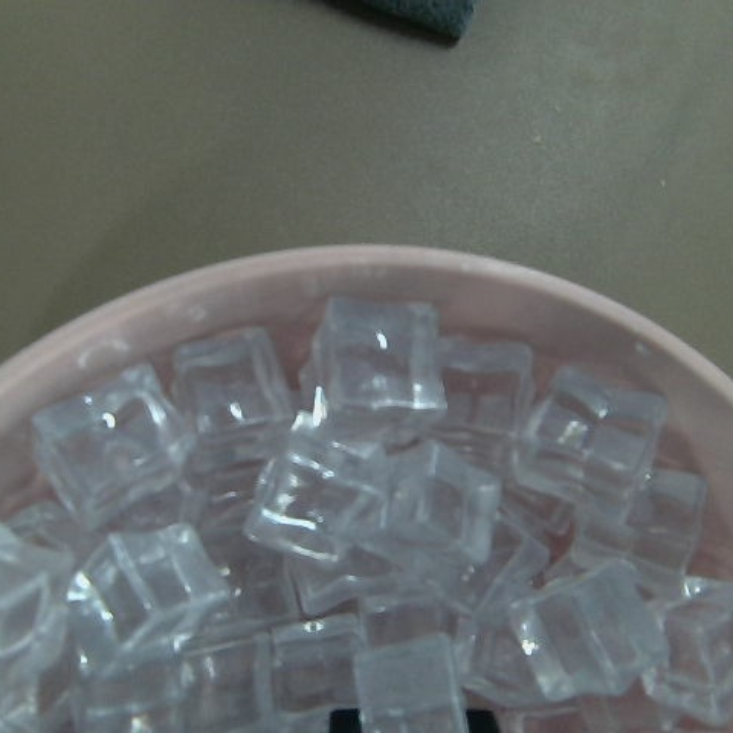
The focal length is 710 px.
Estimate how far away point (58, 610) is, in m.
0.128
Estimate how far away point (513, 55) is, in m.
0.236
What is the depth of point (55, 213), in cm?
20.9
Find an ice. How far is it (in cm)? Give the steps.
Location: (113, 443)
Opposite edges: (50, 480), (173, 407)
Size in the image = sqrt((173 - 50)^2 + (480 - 407)^2) = 143 px
Actual size ≈ 2.7 cm
Depth = focal length * actual size / size in the image = 710 * 2.7 / 143 = 13.4 cm
